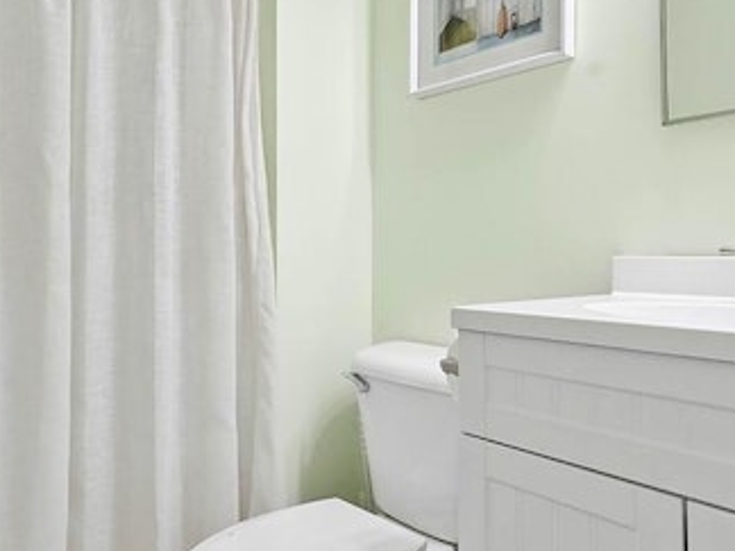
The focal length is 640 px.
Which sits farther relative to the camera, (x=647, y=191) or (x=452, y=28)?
(x=452, y=28)

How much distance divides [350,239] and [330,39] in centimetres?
54

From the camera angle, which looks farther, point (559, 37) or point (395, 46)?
point (395, 46)

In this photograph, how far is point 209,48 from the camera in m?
1.49

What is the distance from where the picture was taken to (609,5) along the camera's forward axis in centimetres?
131

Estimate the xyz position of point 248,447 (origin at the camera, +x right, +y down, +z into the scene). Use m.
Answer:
(-0.31, 0.43, 1.60)

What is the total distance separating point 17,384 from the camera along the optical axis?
4.05 feet

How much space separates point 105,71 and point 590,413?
1175 mm

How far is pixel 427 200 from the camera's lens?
1.66 meters

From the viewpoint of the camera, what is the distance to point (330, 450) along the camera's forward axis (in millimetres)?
1734

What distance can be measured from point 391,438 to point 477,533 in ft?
1.66

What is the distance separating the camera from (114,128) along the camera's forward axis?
4.51ft

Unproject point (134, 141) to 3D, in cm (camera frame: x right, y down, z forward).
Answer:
(-54, -31, 140)

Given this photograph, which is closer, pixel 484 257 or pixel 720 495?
pixel 720 495

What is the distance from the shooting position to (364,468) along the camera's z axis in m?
1.68

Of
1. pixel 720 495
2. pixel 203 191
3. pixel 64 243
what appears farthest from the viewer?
pixel 203 191

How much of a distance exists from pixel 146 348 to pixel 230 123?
569mm

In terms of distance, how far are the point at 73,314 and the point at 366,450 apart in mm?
729

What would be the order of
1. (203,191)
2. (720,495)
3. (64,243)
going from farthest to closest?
1. (203,191)
2. (64,243)
3. (720,495)

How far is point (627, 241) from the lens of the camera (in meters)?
1.29

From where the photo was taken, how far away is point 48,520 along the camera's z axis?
124 cm

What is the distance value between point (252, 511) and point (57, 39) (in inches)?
45.8

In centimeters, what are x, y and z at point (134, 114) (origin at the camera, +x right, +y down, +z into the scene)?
(-53, -37, 139)
